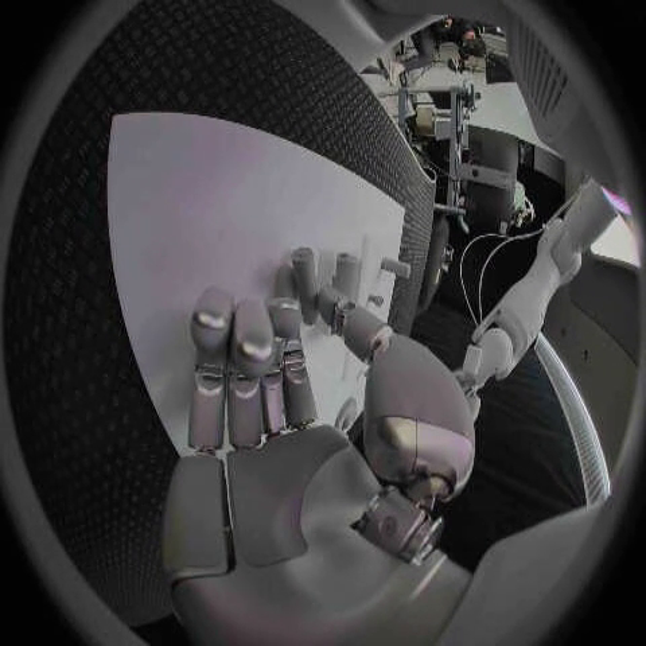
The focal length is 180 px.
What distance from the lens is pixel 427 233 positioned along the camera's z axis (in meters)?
0.516

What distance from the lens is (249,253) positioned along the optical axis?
11.0cm

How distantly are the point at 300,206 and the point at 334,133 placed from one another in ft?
0.240

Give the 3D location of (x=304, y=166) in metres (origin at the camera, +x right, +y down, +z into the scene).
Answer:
(-0.011, -0.097, 0.120)

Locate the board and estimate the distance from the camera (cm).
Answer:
(202, 217), 8.1 cm

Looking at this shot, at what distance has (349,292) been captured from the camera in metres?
0.157

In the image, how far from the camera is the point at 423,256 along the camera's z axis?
0.540 m

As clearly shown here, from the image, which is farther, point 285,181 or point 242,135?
point 285,181

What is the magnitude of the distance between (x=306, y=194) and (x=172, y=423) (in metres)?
0.168

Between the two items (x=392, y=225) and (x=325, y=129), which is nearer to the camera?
(x=325, y=129)

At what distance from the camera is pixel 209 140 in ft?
0.224

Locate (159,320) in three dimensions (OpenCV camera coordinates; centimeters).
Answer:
(-8.8, 0.0, 7.6)

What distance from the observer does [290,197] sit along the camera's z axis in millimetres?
119

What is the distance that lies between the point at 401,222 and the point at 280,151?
27.7 centimetres

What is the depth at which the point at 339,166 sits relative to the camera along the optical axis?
14.7 cm

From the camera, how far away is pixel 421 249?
1.633ft

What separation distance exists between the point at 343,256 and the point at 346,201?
51 mm

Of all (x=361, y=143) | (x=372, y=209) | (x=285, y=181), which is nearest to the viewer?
(x=285, y=181)
